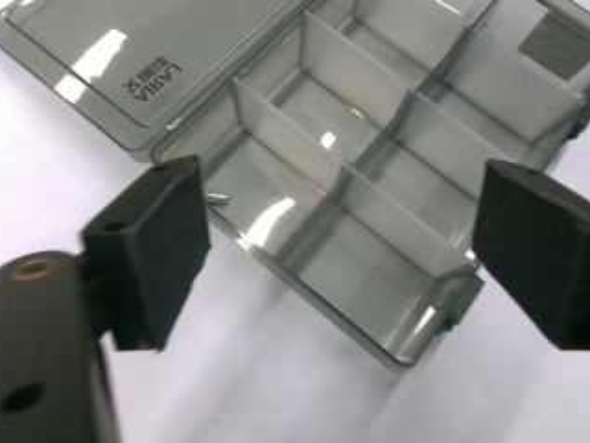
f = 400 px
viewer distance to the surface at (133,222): 0.074 m
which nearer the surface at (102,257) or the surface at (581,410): The surface at (102,257)
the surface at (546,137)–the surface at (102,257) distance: 0.213 m
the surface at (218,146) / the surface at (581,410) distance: 0.216 m
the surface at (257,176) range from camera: 0.203 m
